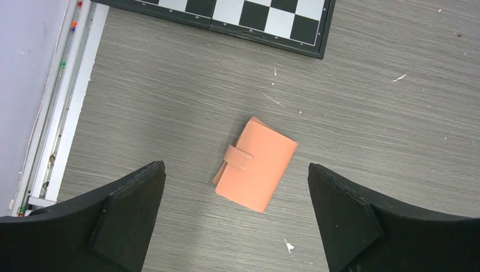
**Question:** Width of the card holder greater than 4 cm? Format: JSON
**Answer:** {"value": true}

